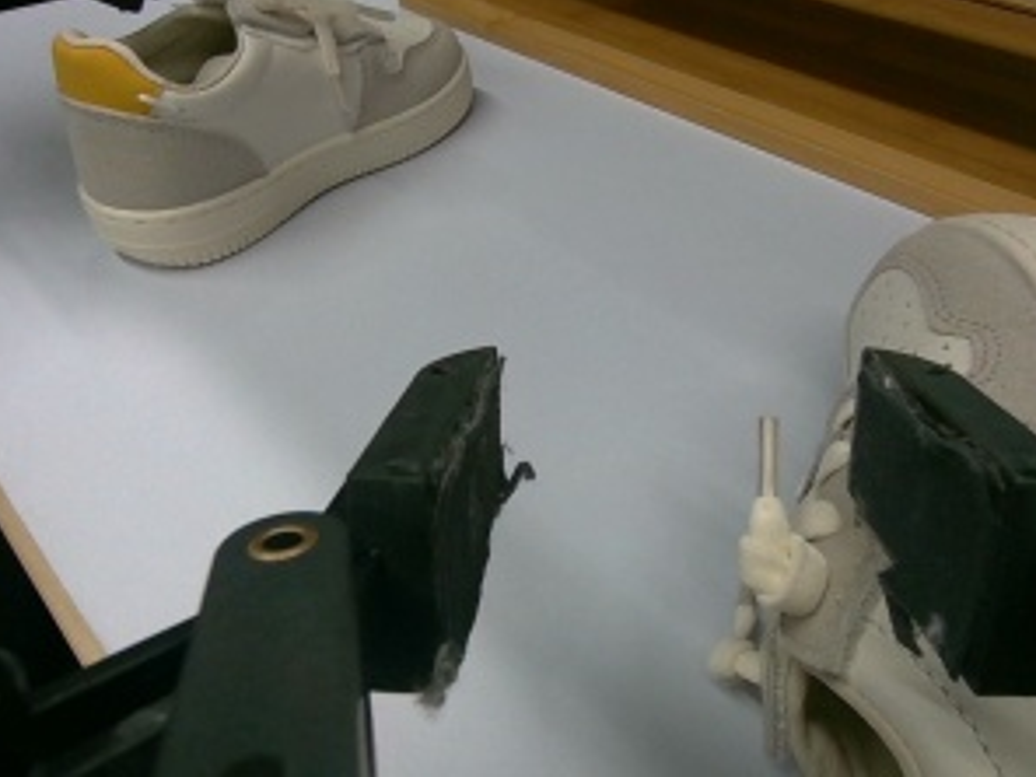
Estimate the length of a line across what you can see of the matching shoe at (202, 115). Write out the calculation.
Actual size ≈ 12.3 cm
Edges: (82, 178), (395, 15)
Size in the image = √((395 - 82)² + (178 - 15)²) = 353 px
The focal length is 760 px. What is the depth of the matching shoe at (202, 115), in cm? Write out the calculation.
Depth = focal length · actual size / size in the image = 760 · 12.3 / 353 = 26.5 cm
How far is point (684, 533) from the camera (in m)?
0.181
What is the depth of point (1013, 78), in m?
0.347
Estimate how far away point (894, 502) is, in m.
0.087
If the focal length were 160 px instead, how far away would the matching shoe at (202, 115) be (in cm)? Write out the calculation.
Depth = focal length · actual size / size in the image = 160 · 12.3 / 353 = 5.6 cm
